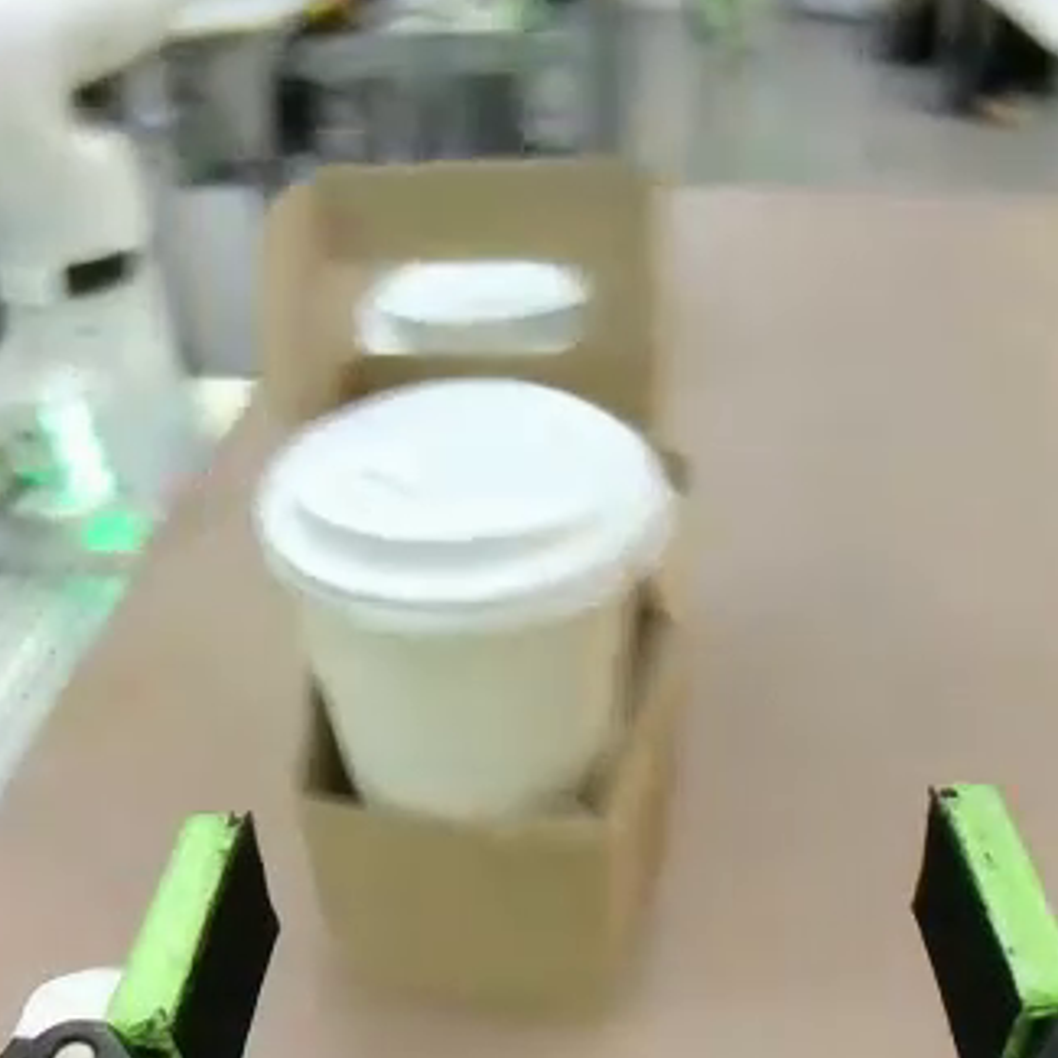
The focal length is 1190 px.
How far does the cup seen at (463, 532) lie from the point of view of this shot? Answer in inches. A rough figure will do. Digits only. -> 10
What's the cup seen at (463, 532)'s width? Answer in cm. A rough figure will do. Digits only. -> 9
